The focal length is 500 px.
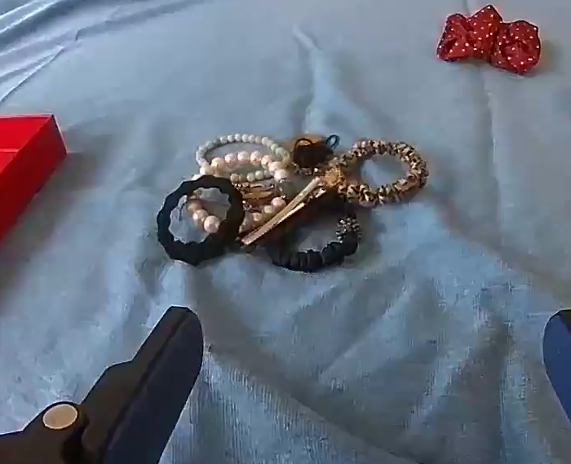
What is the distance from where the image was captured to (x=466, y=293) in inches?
8.91

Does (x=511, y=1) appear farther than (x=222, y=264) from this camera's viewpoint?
Yes

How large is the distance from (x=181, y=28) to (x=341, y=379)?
0.476 m

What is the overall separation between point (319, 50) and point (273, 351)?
1.045 feet

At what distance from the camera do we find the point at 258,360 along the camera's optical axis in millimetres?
223

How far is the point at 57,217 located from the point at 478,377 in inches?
11.10

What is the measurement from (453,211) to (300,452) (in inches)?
6.36

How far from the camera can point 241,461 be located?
186 millimetres

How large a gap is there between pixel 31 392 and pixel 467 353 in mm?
212

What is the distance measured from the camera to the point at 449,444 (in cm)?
17.8

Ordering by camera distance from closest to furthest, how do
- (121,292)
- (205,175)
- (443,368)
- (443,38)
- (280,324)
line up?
(443,368), (280,324), (121,292), (205,175), (443,38)

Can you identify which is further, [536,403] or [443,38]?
[443,38]

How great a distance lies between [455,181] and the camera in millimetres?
291

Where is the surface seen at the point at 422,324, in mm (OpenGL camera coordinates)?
(61, -43, -221)

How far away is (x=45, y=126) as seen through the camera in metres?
0.358

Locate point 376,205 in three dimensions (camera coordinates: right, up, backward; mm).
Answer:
(52, 15, -285)

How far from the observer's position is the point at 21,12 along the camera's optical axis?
62.3 cm

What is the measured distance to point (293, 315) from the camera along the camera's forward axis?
238 mm

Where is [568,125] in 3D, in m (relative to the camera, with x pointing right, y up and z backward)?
(0.202, 0.074, -0.311)

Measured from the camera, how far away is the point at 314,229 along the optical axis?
0.915 ft

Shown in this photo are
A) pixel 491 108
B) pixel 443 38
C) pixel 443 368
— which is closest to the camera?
pixel 443 368

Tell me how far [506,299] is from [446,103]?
19.0 cm

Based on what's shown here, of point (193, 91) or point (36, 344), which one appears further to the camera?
point (193, 91)
